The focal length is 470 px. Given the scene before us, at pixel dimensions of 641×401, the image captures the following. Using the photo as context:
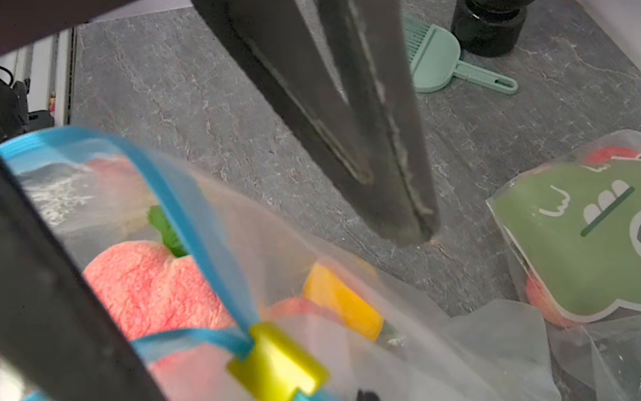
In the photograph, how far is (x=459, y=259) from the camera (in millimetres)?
448

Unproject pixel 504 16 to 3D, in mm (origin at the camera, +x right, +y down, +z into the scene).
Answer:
(231, -216, 556)

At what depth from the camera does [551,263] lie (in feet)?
1.213

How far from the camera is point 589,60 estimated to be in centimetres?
59.1

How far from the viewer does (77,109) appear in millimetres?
546

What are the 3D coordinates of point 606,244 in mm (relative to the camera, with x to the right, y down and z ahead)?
(226, 31, 360)

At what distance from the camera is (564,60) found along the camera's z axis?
23.24 inches

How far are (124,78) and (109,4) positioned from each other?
0.534 metres

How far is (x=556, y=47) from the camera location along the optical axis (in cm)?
60.6

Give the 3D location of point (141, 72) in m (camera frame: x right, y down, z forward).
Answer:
(-0.220, -0.150, 0.578)

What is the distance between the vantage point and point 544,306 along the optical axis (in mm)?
383

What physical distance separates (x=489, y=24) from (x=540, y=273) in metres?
0.325

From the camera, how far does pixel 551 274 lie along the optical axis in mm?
370

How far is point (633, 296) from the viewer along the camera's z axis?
352mm

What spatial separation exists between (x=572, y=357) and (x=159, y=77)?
51.5 centimetres
